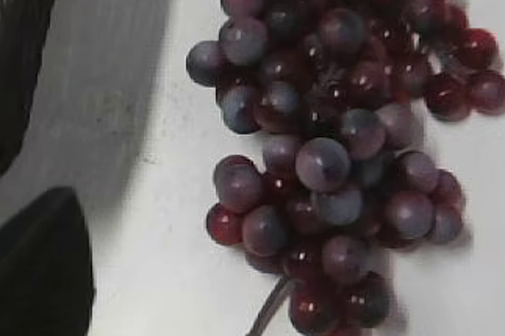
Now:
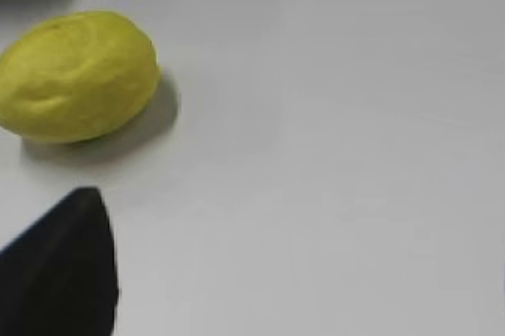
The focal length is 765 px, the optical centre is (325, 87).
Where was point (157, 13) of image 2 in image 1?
[233, 257]
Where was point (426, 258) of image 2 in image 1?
out of view
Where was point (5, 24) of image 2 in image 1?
hidden
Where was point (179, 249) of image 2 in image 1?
out of view
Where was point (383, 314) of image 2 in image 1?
out of view
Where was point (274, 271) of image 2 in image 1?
out of view
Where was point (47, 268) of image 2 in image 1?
on the gripper
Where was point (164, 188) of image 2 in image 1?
out of view
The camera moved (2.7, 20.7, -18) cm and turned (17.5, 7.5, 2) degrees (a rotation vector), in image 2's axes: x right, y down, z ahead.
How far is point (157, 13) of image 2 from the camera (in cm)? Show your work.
Same point in image 1: (233, 257)
Lens distortion: small
With the camera's turn undone = (233, 257) rotated by (-17.5, -7.5, -2) degrees = (121, 544)
Disparity in y = 544 - 13 = 531 px
Pixels from centre = 544 - 87 = 457 px
Depth = (focal length * move down - pixels from centre * move ahead) / disparity = (765 * 20.7 - 457 * (-18)) / 531 = (15835.5 - (-8226)) / 531 = 24061.5 / 531 = 45.3 cm
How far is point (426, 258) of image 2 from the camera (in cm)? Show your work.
Same point in image 1: out of view, so can't triangulate
Estimated depth ≈ 35.8 cm
